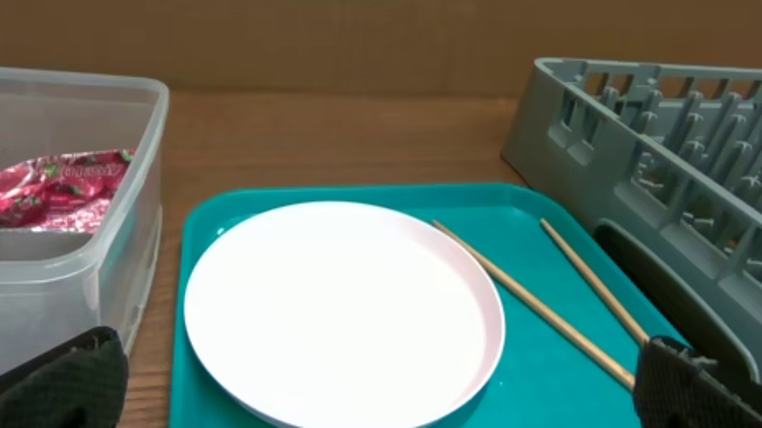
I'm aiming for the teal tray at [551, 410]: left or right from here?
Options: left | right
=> right
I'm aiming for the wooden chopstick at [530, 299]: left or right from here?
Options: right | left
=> right
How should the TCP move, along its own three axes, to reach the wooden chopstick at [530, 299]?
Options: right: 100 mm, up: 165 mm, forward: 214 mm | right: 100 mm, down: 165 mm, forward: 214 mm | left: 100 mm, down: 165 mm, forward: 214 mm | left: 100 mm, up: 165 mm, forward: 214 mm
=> right: 100 mm, down: 165 mm, forward: 214 mm
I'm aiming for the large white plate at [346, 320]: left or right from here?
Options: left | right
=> left
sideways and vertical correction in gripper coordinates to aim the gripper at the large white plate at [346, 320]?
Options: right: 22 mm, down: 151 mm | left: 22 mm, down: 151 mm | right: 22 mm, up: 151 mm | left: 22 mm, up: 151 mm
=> left: 22 mm, down: 151 mm
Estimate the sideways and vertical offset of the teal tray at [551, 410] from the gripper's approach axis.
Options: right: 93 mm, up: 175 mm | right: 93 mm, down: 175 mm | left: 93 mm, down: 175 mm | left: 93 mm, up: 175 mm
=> right: 93 mm, down: 175 mm
